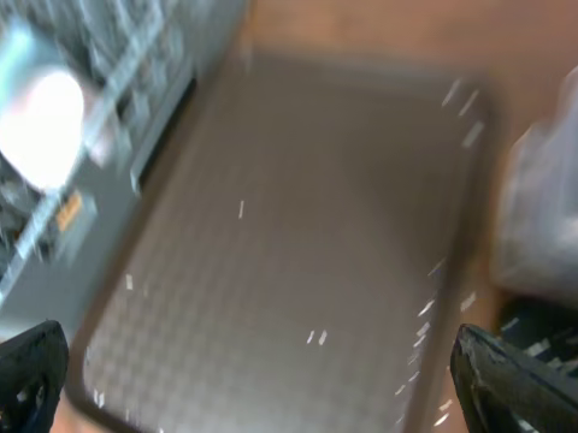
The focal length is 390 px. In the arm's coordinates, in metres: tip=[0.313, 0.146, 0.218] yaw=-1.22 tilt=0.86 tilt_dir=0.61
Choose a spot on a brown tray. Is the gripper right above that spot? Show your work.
Brown tray: pixel (251, 334)
Spot straight below the gripper: (338, 371)
Offset right in the picture ≈ -0.069 m
Offset up in the picture ≈ 0.029 m
Picture right, in the arm's axes = (cos(yaw), sin(yaw)) = (cos(-1.22), sin(-1.22)) = (0.344, -0.939)
Picture up, in the arm's axes = (-sin(yaw), cos(yaw)) = (0.939, 0.344)
Move = offset right · picture right + offset up · picture up = -0.069 · (0.344, -0.939) + 0.029 · (0.939, 0.344) = (0.003, 0.075) m
Goal = tip + move = (0.313, 0.146) + (0.003, 0.075) = (0.316, 0.221) m
Distance to move = √(0.003² + 0.075²) = 0.075 m
Lined up (within 0.02 m)? 0.075 ≥ 0.02, so no
